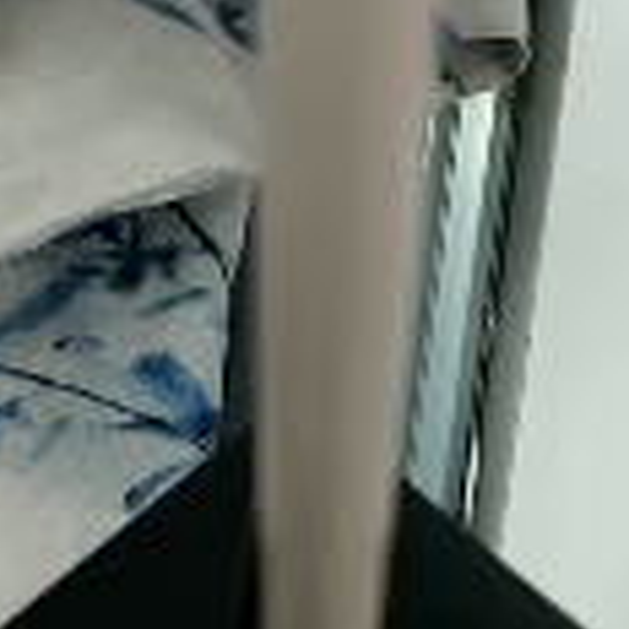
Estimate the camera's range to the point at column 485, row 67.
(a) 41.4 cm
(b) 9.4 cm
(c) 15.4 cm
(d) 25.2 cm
(d) 25.2 cm
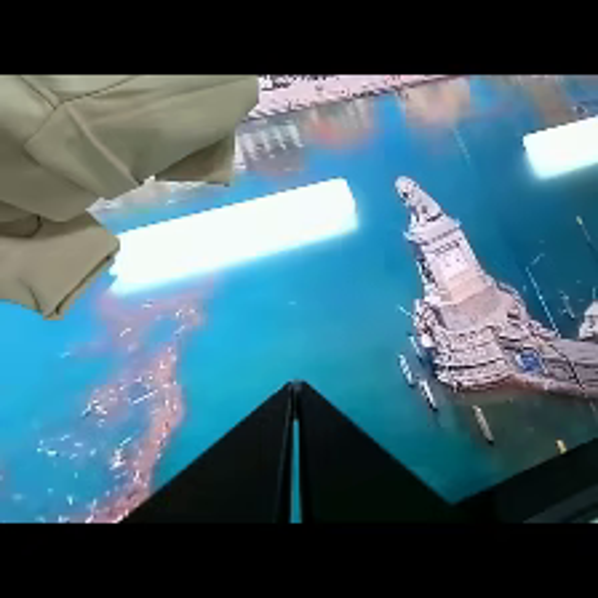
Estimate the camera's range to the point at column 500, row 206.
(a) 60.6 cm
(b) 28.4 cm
(a) 60.6 cm
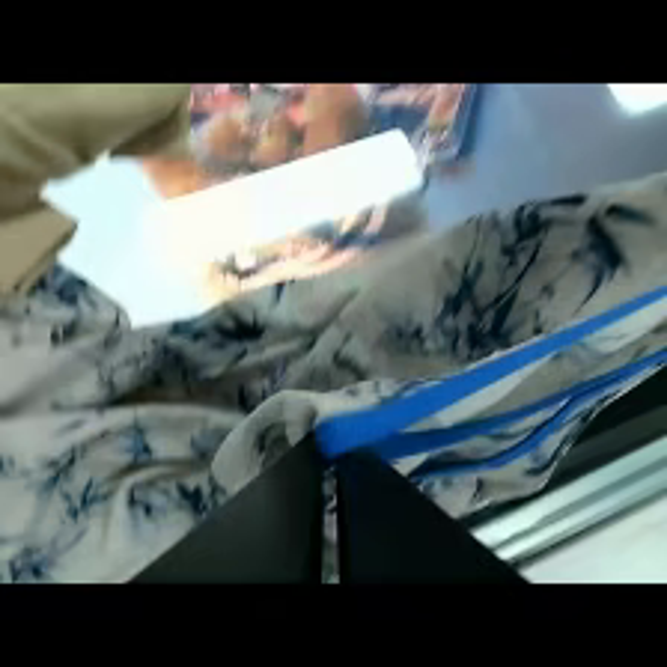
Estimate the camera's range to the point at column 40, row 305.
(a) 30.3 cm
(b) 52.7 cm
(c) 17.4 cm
(b) 52.7 cm
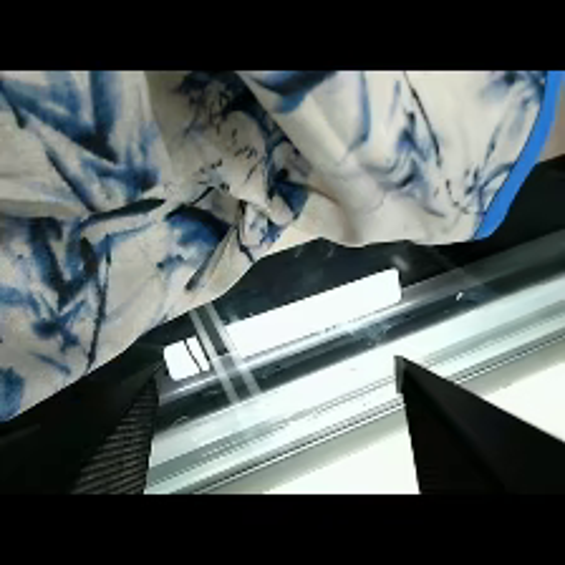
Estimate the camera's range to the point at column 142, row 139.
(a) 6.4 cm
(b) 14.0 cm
(b) 14.0 cm
